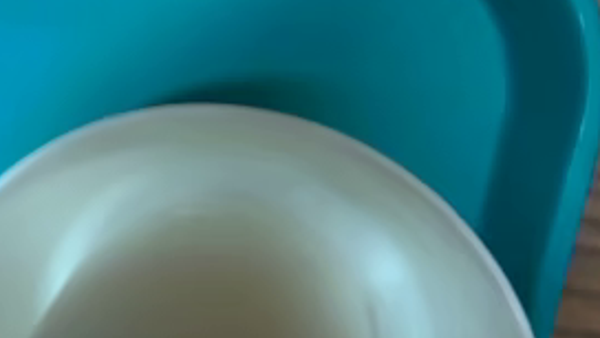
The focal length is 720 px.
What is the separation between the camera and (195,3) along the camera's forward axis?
0.564 ft

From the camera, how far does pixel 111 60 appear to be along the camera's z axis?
0.568ft

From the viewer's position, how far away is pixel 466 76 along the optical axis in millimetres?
172

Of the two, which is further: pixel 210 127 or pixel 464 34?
pixel 464 34

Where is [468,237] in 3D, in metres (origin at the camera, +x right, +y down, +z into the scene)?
(0.028, 0.012, 0.131)

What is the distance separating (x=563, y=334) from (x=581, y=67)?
6.4cm

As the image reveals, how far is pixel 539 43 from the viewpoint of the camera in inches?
6.44

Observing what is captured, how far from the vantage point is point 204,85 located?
0.17 metres

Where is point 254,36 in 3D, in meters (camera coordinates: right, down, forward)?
(-0.011, -0.032, 0.172)

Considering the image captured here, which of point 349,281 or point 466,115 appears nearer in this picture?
point 349,281

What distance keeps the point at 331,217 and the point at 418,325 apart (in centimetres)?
2.4

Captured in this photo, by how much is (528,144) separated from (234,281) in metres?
0.08

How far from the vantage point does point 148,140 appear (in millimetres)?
124

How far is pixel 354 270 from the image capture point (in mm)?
130

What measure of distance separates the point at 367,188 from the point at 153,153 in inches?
1.49

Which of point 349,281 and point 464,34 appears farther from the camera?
point 464,34

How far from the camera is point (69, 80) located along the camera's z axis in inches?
6.85

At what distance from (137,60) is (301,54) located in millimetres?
40

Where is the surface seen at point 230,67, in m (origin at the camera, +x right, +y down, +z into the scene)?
(-0.017, -0.025, 0.173)

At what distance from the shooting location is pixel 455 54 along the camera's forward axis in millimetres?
171
